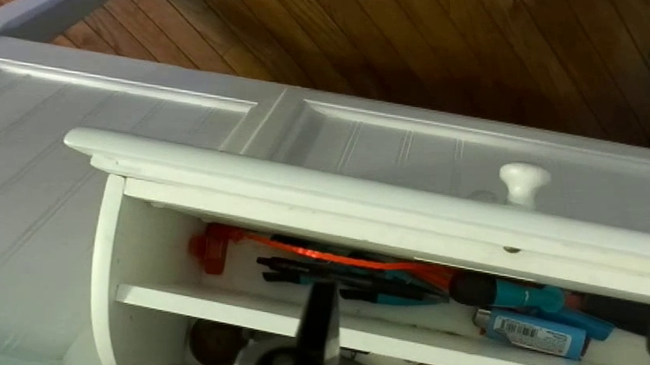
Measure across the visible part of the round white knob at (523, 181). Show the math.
True span: about 2.5 cm
Opposite edges: (517, 206), (528, 164)
Apparent span = sqrt((528 - 517)^2 + (206 - 164)^2) = 43 px
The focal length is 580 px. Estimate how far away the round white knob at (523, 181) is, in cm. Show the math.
Distance = focal length * true span / apparent span = 580 * 2.5 / 43 = 33.7 cm
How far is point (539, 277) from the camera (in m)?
0.382
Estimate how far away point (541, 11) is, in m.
1.079
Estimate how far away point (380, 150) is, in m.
0.571
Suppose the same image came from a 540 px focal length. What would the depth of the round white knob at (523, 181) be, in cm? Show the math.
Distance = focal length * true span / apparent span = 540 * 2.5 / 43 = 31.4 cm
